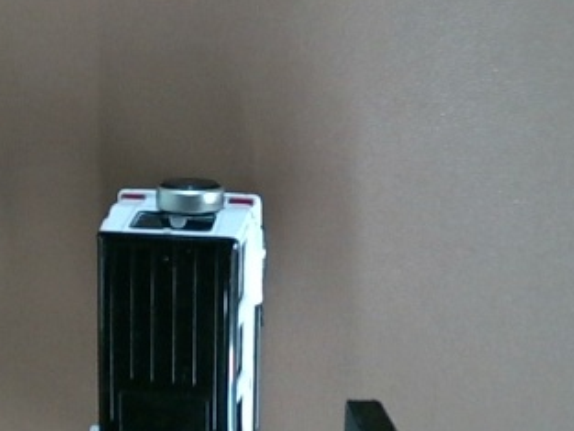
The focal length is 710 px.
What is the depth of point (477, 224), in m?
0.242
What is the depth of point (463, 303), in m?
0.246
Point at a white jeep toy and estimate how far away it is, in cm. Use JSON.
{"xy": [182, 246], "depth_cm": 20.7}
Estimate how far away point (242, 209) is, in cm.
22.3
